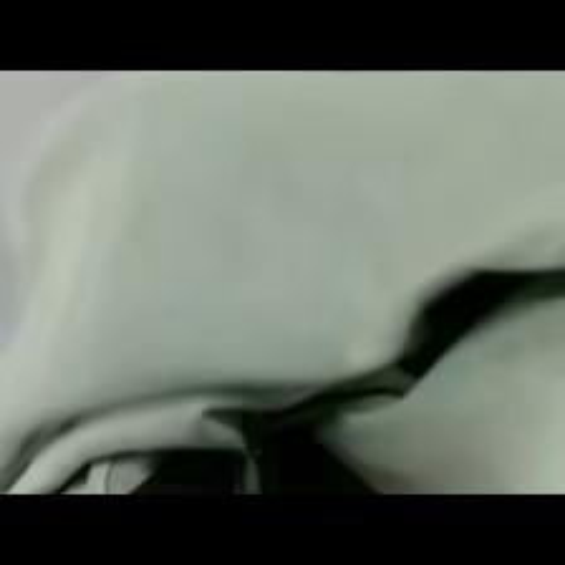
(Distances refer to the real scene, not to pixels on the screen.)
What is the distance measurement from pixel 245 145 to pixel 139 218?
5.0cm

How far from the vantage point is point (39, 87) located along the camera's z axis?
0.712 feet

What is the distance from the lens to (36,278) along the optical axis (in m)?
0.24

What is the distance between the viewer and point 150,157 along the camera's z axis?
8.57 inches

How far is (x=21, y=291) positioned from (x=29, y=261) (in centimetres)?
1.4

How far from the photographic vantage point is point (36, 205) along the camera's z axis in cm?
23.3

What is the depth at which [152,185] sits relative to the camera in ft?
0.72

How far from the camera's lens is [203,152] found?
8.42 inches

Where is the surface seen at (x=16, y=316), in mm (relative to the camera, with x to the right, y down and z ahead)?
(-97, 1, 245)

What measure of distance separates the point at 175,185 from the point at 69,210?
4.6 cm

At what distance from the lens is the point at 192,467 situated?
143 mm

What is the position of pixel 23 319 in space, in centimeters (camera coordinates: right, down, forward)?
(-9.3, 0.2, 24.4)

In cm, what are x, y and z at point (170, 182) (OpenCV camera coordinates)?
(-2.9, -5.0, 22.0)

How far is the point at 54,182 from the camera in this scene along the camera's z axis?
0.23 meters

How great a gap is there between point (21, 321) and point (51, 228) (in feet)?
0.14

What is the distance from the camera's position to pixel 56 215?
0.23 meters

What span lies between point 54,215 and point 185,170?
59mm
